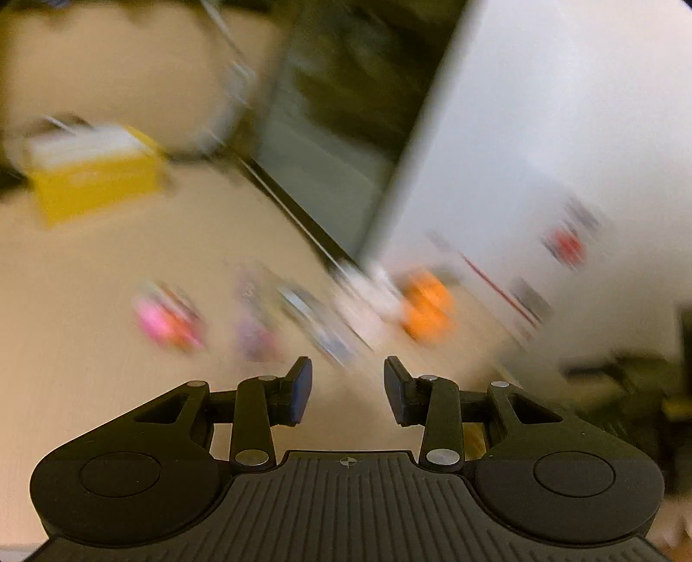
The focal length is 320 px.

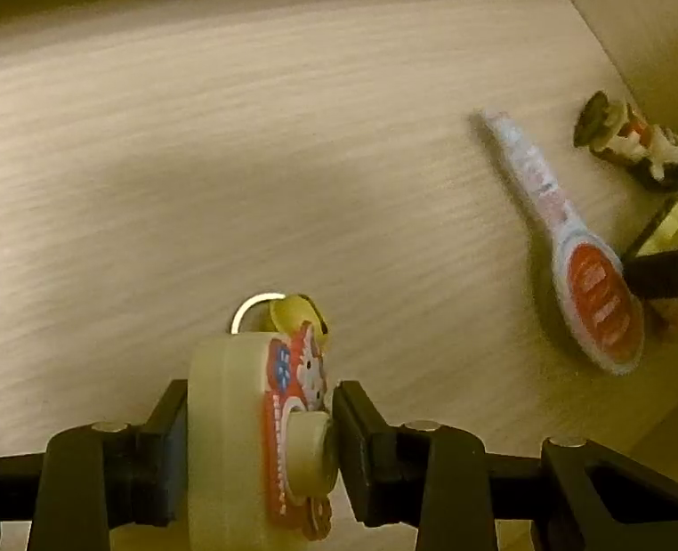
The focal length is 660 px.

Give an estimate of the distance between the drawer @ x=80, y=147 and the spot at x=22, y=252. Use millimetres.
~38 millimeters
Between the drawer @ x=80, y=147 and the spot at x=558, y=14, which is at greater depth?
the spot at x=558, y=14
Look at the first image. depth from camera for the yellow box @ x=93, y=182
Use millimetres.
~265 millimeters
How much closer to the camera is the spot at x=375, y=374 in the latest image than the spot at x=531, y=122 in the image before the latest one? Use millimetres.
124 millimeters
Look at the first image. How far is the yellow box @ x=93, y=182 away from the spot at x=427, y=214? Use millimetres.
~377 millimeters
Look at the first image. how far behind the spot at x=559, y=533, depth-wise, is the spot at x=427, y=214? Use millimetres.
~300 millimeters
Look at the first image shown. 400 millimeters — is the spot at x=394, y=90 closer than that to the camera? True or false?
true
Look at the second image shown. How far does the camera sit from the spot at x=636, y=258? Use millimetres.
~257 millimeters
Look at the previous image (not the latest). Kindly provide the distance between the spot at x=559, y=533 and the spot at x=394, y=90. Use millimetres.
~333 millimeters
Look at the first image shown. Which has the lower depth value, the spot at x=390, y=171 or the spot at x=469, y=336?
the spot at x=390, y=171
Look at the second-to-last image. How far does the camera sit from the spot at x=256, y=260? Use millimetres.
~325 millimeters
